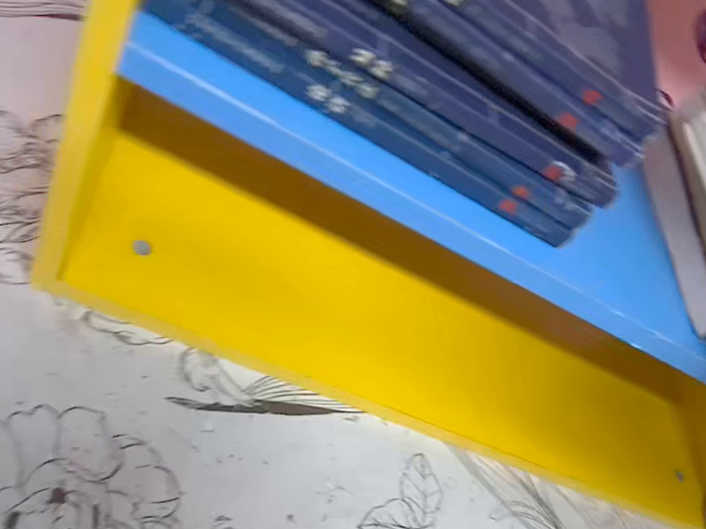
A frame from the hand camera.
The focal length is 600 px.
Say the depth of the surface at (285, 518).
Approx. 28.7 centimetres
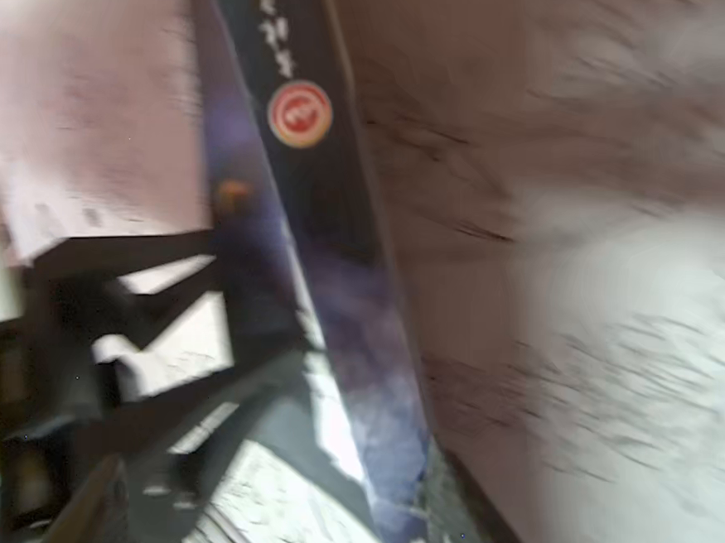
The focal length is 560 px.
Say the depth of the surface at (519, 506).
Approx. 18.7 centimetres
